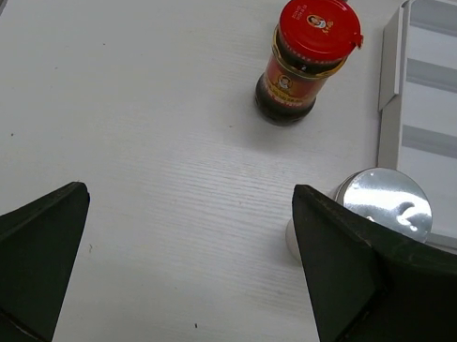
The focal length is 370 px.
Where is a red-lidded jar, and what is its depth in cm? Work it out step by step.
Location: (317, 32)
Edges: (274, 35), (327, 76)
Size in pixels = √((327 - 274)² + (76 - 35)²) = 67 px
Real size ≈ 5.7 cm
Depth = focal length × real size / size in pixels = 370 × 5.7 / 67 = 31.5 cm
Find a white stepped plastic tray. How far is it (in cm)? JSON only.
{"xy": [445, 60], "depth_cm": 43.6}
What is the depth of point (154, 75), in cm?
42.6
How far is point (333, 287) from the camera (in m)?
0.101
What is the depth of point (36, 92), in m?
0.416
